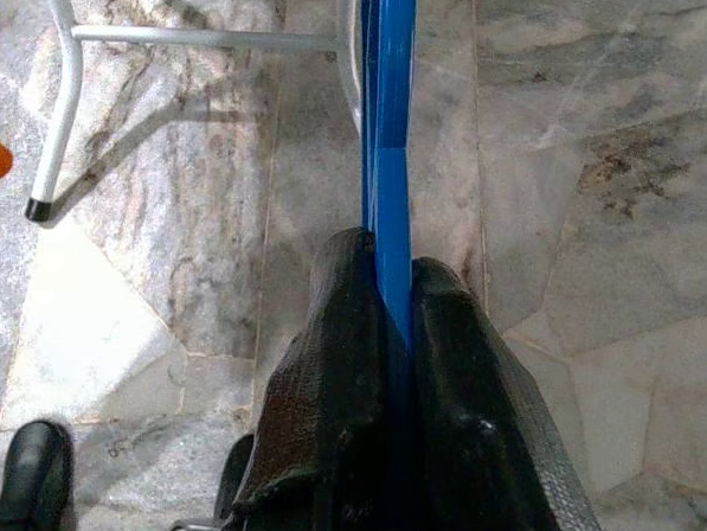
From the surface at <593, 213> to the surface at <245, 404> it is 59.7 cm.
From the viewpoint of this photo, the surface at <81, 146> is 70.5 cm away.
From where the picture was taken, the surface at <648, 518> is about 65.3 cm away.
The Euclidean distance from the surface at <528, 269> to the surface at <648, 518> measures 37.2 cm.
